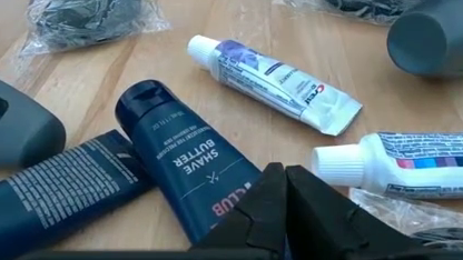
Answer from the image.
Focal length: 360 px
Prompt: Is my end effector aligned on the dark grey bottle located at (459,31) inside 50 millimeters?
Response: no

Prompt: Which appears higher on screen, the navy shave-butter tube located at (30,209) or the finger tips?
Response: the finger tips

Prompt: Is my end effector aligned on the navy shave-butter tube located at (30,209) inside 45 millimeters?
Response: no

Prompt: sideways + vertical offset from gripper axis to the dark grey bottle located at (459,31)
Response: right: 9.1 centimeters, up: 3.4 centimeters

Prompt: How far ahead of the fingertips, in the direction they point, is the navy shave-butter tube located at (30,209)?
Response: 2.0 centimeters

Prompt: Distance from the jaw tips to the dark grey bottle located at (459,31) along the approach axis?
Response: 7.9 centimeters

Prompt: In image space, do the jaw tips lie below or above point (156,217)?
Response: above

